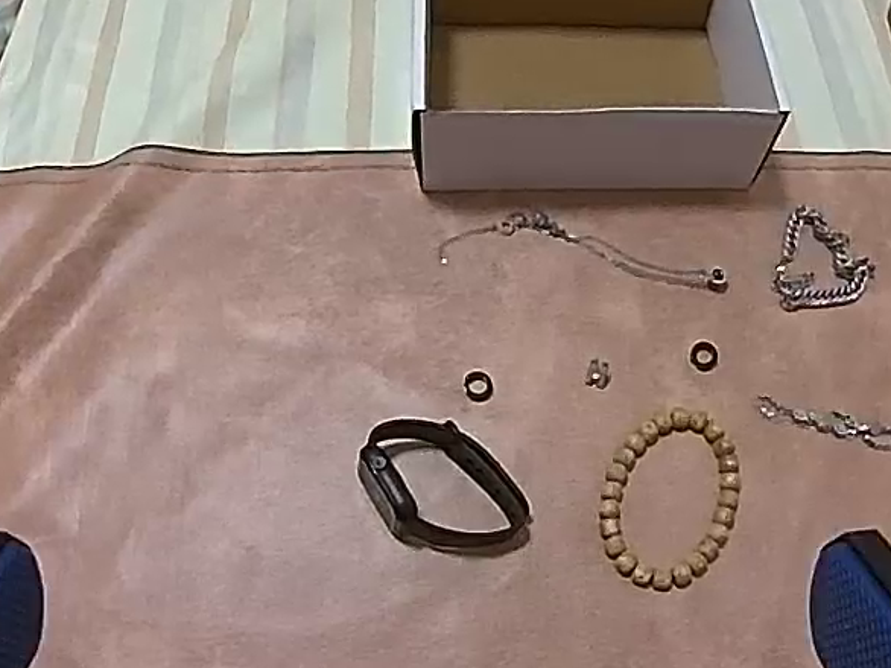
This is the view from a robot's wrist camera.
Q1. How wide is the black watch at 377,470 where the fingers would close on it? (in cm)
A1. 6.9 cm

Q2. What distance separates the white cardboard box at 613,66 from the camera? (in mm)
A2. 523 mm

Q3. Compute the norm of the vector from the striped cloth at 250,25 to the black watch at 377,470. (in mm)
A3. 284 mm

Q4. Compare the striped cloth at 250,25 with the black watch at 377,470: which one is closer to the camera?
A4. the black watch

